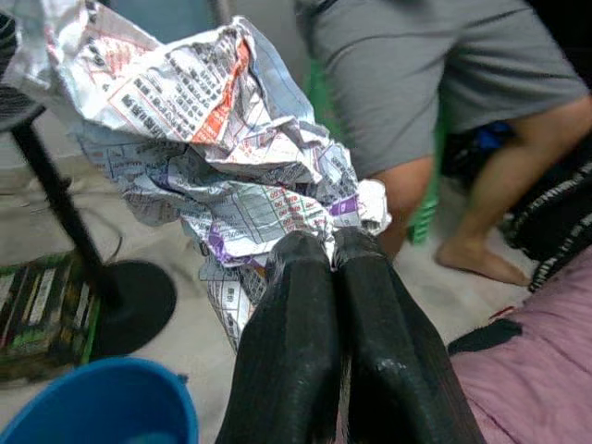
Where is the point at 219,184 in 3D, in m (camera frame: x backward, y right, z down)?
(-0.109, -0.022, -0.010)

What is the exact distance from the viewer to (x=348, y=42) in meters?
0.631

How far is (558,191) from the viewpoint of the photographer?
38.08 inches

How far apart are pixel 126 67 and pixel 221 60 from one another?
2.8cm

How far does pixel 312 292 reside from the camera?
0.067m

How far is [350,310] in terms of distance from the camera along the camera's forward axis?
6.7cm

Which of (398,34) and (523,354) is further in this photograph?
(398,34)

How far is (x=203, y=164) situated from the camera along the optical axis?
0.108 metres

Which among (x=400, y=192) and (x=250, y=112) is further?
(x=400, y=192)

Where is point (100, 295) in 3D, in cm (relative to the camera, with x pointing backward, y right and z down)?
(-89.7, -46.9, 18.2)

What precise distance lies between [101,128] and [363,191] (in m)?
0.080

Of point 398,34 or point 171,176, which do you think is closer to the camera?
point 171,176

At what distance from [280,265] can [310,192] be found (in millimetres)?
45

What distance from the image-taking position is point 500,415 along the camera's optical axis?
15.30 inches

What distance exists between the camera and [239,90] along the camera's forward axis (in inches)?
4.39

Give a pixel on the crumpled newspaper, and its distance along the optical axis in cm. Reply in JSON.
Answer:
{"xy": [214, 157], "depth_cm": 10.5}

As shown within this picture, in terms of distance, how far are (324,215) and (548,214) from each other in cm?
112.8

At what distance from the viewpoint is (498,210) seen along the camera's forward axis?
2.894 feet
